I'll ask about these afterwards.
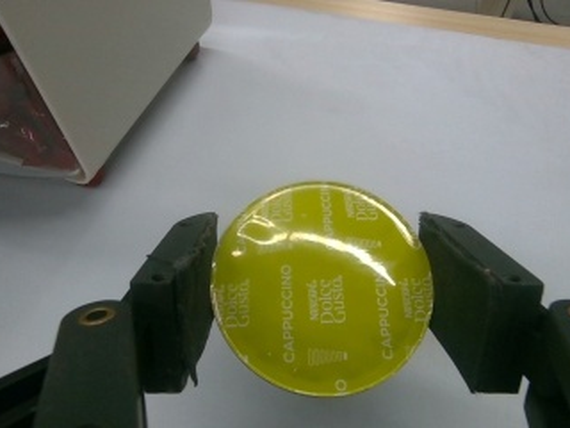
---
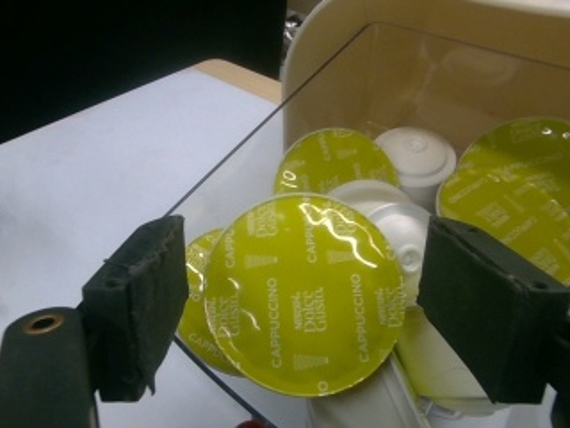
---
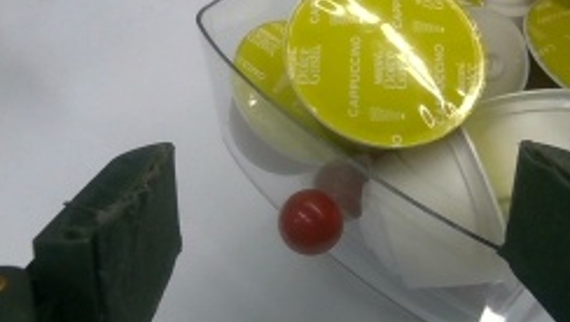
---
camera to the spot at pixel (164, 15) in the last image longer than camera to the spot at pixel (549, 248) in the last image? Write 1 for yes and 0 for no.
1
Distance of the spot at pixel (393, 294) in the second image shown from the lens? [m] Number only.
0.10
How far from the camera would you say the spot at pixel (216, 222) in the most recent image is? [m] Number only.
0.28
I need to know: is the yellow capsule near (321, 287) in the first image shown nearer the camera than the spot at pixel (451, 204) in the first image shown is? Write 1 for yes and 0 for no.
1
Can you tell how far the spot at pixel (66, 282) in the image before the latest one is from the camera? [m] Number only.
0.28
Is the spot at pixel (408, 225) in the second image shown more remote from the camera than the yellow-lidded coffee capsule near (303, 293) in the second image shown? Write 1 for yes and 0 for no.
1
